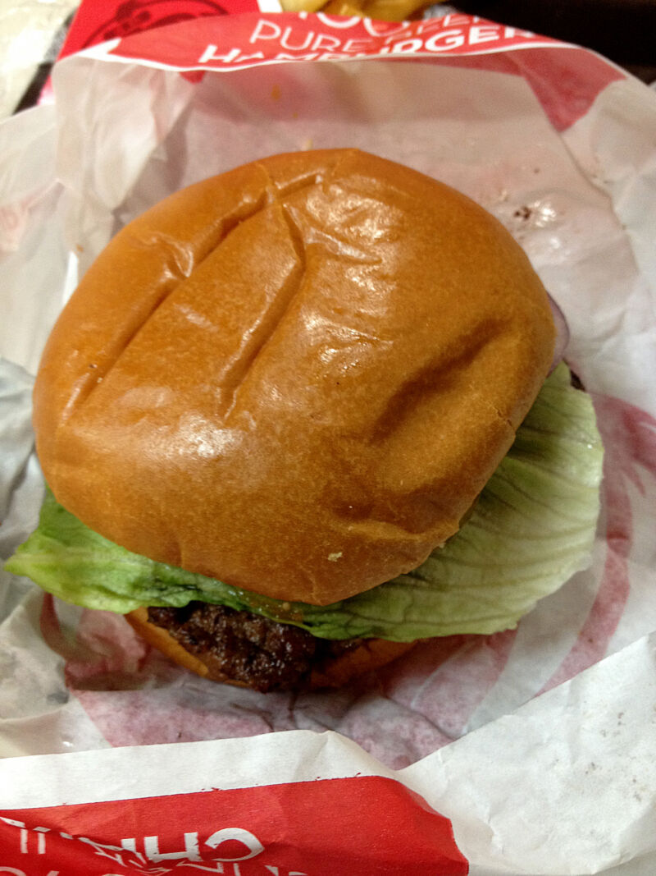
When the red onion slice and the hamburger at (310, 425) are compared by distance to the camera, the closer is the hamburger.
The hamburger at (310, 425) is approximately 4.0 inches in width.
